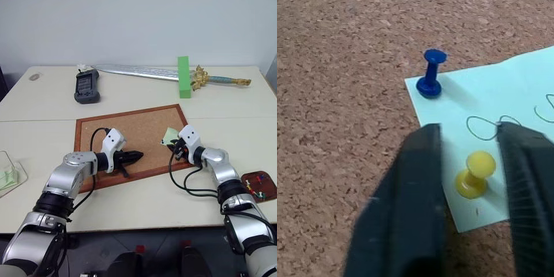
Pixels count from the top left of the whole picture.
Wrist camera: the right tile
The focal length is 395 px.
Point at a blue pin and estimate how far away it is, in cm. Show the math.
Position in the image: (430, 73)
Endpoints: (426, 98), (438, 49)
Apparent size = sqrt((438 - 426)^2 + (98 - 49)^2) = 50 px
Real size: about 1.5 cm
Distance = focal length * real size / apparent size = 395 * 1.5 / 50 = 11.8 cm
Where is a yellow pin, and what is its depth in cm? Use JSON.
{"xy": [475, 175], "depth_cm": 8.9}
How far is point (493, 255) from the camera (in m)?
0.088
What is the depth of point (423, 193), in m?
0.069
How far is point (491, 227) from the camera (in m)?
0.093
